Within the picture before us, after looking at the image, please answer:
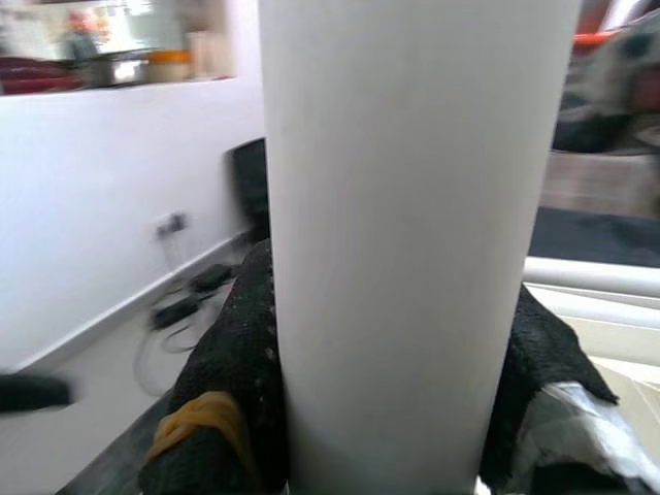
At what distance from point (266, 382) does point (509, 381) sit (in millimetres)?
36

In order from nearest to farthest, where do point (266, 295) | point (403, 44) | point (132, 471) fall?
point (403, 44), point (266, 295), point (132, 471)

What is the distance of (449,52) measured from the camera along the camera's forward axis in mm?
45

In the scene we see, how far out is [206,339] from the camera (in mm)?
64

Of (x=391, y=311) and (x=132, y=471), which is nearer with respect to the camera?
(x=391, y=311)

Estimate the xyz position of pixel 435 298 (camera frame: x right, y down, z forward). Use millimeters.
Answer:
(13, 7, 54)

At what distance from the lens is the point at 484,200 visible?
0.175 ft

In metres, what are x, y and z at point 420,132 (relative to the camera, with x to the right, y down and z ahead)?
(0.010, -0.013, 0.050)

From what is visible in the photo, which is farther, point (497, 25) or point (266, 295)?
point (266, 295)

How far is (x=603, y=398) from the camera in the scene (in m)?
0.058

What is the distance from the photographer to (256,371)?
0.059 meters

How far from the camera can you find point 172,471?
5.7 centimetres

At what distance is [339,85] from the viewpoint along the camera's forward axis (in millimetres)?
49

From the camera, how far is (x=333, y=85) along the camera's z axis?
0.049m

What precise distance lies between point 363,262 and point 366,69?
0.023 metres
